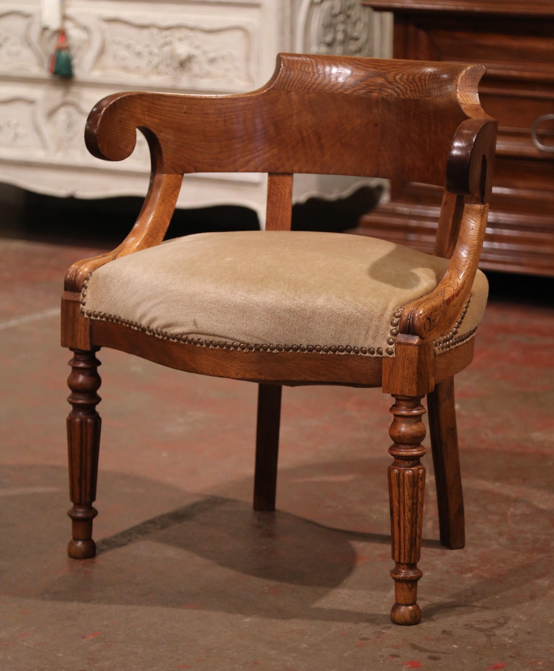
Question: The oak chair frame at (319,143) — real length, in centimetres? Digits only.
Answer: 81

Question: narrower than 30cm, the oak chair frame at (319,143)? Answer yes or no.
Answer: no

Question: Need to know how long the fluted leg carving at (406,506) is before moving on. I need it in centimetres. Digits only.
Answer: 29

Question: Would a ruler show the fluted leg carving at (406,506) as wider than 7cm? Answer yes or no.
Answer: no

